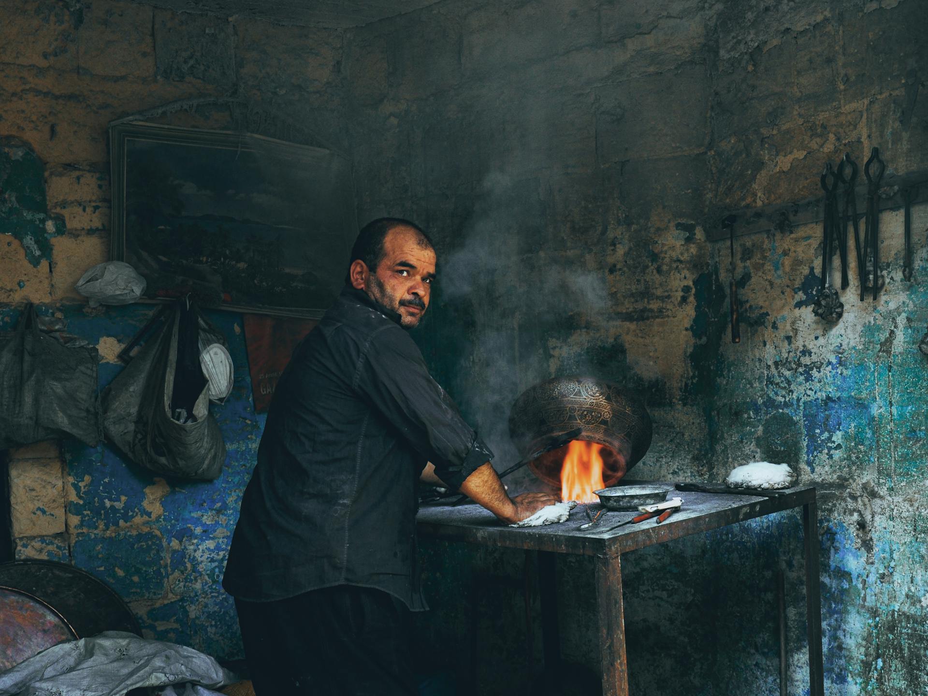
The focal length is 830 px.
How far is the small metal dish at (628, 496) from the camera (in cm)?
296.1
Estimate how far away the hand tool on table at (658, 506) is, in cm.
282.2
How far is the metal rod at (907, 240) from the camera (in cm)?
319.3
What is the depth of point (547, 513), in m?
2.781
